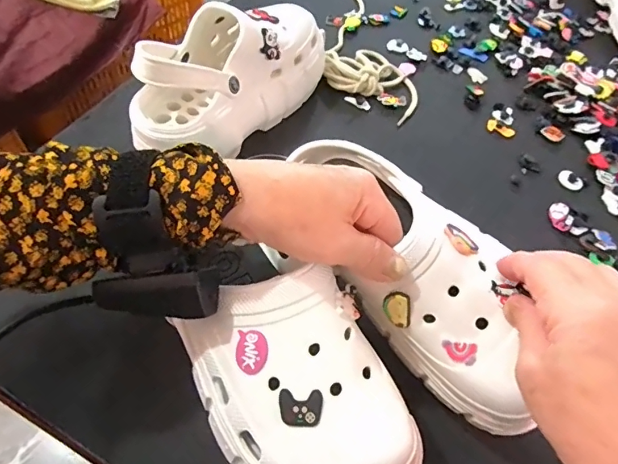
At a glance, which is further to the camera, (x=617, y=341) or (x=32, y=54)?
(x=32, y=54)

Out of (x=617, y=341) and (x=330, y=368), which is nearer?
(x=617, y=341)

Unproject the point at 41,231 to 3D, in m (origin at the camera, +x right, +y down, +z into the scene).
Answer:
(-0.140, 0.000, 0.232)

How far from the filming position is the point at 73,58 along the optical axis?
1269 millimetres

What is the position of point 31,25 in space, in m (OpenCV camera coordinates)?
(-0.779, -0.579, 1.219)

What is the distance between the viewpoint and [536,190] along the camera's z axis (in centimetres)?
50.1

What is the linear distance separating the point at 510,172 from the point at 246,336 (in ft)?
1.24

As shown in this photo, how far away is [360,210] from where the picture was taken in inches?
10.25

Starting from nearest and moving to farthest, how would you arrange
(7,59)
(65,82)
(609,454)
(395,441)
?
1. (609,454)
2. (395,441)
3. (7,59)
4. (65,82)

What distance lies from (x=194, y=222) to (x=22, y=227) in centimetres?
8.9

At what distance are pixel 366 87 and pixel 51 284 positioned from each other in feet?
1.36

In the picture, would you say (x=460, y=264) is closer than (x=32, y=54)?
Yes

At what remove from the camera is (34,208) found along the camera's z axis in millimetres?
228

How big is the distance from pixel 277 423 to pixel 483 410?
134 millimetres

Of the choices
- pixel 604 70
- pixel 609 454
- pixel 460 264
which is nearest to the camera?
pixel 609 454

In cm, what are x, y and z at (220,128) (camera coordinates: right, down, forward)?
(-8.5, -9.9, 42.6)

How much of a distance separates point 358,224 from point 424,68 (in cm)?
41.3

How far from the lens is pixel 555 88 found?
0.60 m

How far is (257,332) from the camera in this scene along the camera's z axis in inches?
10.80

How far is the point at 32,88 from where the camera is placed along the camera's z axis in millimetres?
1198

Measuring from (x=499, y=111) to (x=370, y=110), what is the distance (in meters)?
0.16

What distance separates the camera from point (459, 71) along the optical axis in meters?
0.60

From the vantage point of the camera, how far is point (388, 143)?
1.707ft
